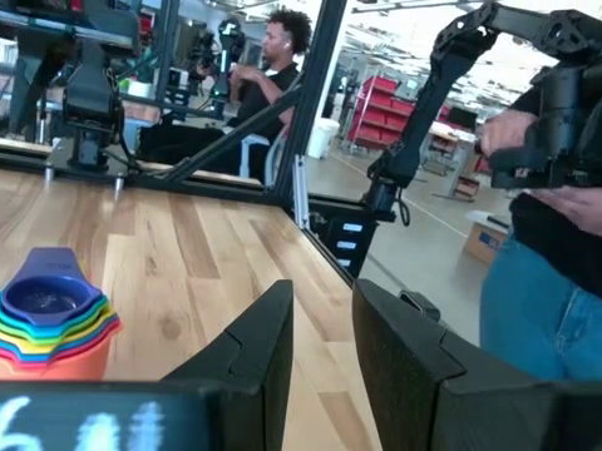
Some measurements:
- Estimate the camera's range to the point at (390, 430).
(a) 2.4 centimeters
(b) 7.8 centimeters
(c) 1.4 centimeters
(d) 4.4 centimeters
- (b)
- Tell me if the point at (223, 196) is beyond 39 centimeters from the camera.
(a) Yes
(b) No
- (a)
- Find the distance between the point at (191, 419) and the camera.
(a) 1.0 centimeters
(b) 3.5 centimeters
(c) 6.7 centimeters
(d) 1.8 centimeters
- (b)
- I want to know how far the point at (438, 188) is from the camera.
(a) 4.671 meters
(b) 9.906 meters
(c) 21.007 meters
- (a)
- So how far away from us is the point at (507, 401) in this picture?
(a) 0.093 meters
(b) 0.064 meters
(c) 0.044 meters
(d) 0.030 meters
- (c)
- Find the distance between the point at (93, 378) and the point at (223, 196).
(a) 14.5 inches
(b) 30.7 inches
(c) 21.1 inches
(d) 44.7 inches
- (c)
